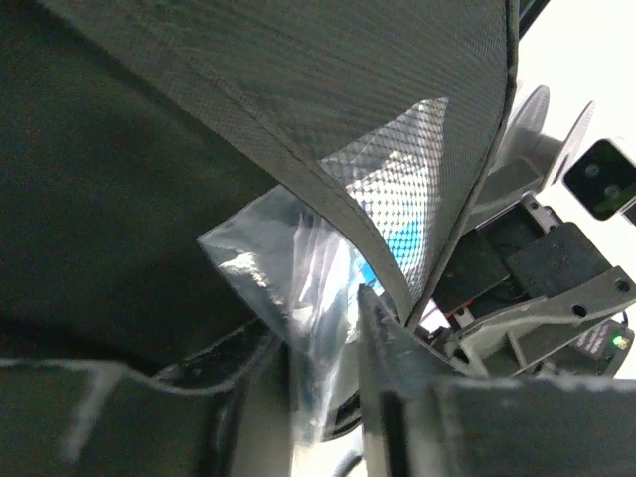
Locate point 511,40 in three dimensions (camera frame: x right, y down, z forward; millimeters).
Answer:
(99, -102, 213)

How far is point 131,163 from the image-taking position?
90 mm

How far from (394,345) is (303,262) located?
4.1cm

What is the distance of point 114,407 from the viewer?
0.112ft

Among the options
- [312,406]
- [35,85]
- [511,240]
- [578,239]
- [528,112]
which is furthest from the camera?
[528,112]

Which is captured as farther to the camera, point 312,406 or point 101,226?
point 312,406

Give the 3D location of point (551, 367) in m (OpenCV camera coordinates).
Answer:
(0.168, 0.093, 0.295)

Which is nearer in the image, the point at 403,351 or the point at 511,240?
the point at 403,351

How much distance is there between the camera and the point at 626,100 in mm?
614

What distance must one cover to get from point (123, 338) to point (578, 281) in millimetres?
243

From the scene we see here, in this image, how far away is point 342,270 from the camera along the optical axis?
0.417 ft

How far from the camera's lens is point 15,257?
0.265 feet

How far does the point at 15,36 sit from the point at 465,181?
0.611ft

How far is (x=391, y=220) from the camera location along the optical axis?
14.9 cm

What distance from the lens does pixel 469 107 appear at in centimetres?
19.7

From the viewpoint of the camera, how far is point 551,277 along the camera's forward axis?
24.8cm

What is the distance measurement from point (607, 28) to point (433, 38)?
654 millimetres
